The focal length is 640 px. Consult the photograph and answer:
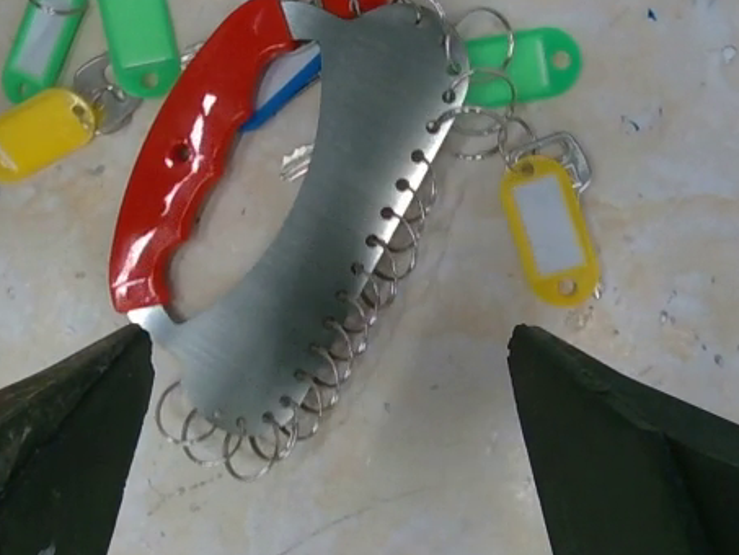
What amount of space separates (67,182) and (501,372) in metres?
0.17

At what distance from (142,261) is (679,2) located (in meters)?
0.19

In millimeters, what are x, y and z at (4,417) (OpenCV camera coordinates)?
(-52, 20, 89)

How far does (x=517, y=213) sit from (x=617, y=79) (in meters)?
0.05

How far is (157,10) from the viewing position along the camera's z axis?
0.21m

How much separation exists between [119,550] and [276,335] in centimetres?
10.1

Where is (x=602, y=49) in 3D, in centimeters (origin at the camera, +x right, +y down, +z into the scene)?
(7.3, -7.2, 20.0)

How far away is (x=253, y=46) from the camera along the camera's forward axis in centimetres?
20.2

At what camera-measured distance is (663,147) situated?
0.20 m

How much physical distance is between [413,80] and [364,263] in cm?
6.0

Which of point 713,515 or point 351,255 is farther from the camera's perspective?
point 351,255

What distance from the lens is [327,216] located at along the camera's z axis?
20.7 centimetres

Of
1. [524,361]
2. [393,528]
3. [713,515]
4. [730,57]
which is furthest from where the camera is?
[393,528]

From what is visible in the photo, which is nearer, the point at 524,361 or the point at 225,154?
the point at 524,361

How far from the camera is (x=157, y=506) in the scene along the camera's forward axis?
229 millimetres

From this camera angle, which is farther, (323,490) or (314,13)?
(323,490)

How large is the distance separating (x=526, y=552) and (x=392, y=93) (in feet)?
0.51

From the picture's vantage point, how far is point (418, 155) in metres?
0.20

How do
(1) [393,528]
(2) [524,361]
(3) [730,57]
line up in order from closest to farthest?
(2) [524,361]
(3) [730,57]
(1) [393,528]

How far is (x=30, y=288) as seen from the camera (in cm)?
22.8

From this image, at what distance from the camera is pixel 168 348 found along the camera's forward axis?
22.3cm

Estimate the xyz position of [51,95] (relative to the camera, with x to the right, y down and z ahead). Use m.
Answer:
(-0.107, -0.061, 0.209)

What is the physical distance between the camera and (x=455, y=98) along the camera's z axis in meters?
0.20
